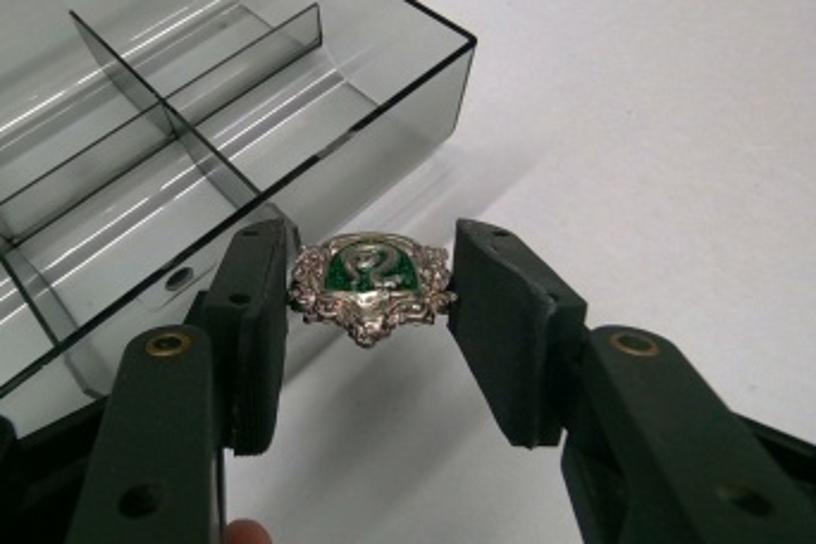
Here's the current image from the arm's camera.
How wide must the gripper open to fit around the small ornate silver brooch in m? No need to be exact.
Answer: Around 0.03 m across.
